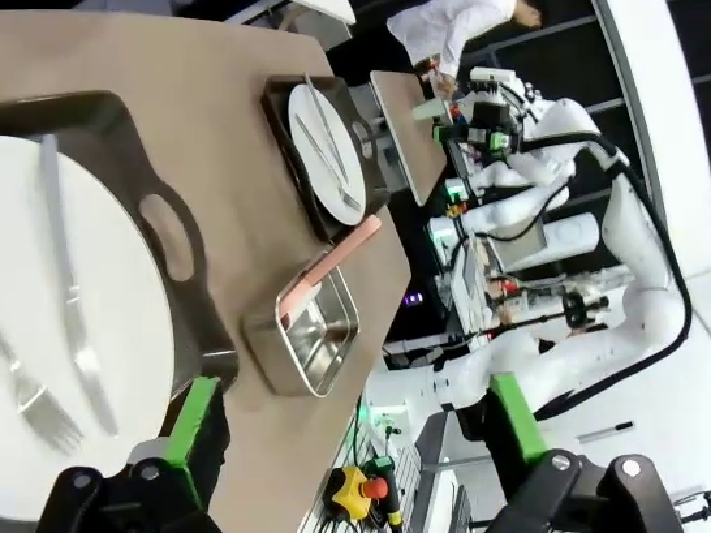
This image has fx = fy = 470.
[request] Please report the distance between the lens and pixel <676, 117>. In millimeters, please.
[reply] 3415
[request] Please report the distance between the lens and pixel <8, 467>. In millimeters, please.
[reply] 210
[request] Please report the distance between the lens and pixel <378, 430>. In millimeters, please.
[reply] 1017
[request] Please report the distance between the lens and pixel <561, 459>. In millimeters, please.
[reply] 96
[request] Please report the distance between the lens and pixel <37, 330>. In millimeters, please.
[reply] 259
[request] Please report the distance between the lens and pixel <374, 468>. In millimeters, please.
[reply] 932
